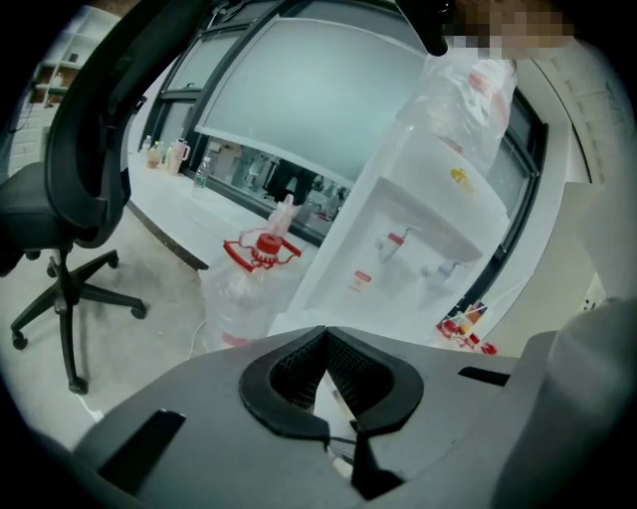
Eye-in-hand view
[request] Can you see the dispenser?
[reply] Yes.
